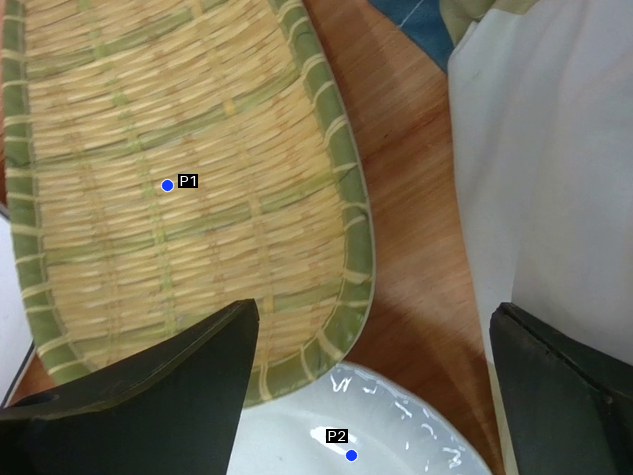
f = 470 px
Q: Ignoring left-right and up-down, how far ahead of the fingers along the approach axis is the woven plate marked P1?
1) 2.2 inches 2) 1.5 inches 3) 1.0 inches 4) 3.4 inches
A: 4
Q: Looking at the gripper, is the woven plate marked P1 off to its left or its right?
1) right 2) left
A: 2
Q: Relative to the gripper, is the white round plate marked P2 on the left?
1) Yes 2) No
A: 1
